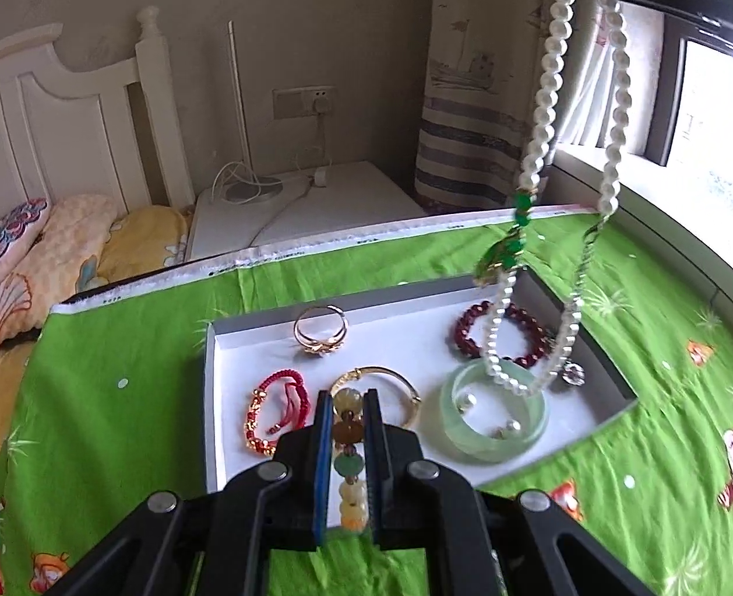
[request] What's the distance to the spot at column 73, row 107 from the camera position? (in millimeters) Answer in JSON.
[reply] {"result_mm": 595}
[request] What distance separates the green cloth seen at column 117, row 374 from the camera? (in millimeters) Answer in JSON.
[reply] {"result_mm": 253}
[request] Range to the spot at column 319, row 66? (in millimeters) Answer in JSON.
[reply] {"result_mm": 823}
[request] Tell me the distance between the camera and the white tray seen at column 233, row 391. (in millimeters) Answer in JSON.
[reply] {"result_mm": 242}
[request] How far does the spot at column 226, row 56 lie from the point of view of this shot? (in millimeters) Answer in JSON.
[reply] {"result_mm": 723}
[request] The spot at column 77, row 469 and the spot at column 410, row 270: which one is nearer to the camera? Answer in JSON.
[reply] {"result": "spot at column 77, row 469"}
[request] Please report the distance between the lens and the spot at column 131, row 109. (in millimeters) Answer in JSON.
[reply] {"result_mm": 688}
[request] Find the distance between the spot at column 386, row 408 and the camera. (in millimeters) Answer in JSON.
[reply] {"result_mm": 238}
